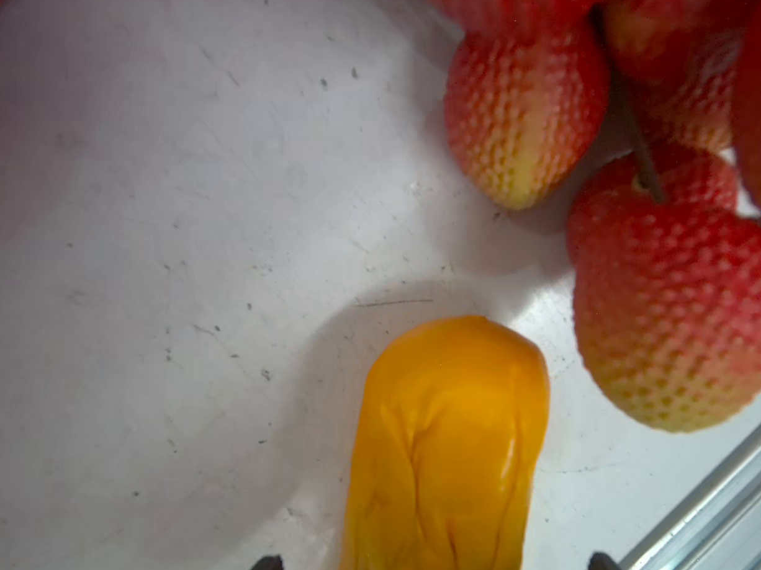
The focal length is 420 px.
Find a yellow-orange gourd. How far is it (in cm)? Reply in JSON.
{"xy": [445, 485], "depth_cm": 8.2}
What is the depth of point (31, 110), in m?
0.089
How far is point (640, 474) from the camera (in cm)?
14.5
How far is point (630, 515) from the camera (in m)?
0.147
